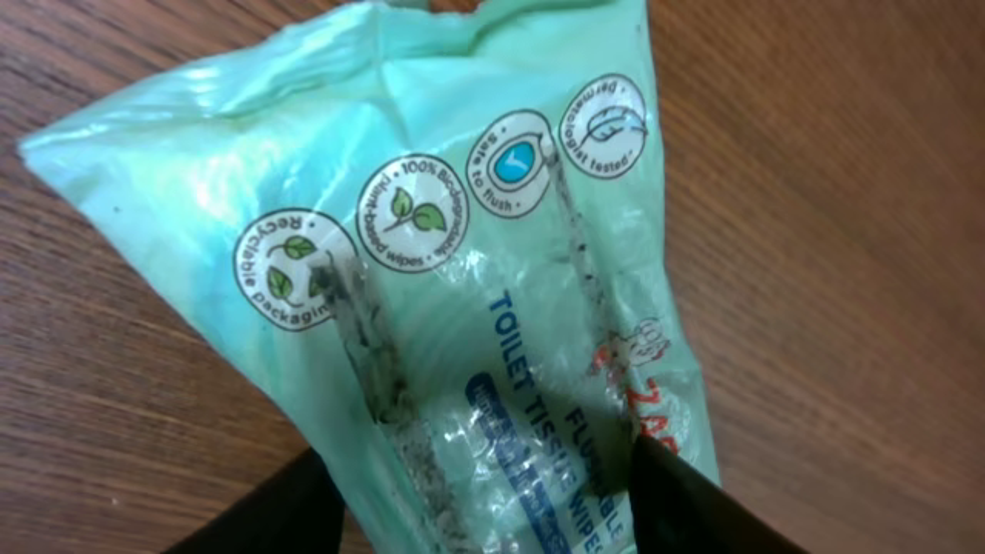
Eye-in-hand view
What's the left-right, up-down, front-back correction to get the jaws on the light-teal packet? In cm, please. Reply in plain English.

1.6 cm to the left, 5.4 cm up and 0.4 cm back in the gripper frame.

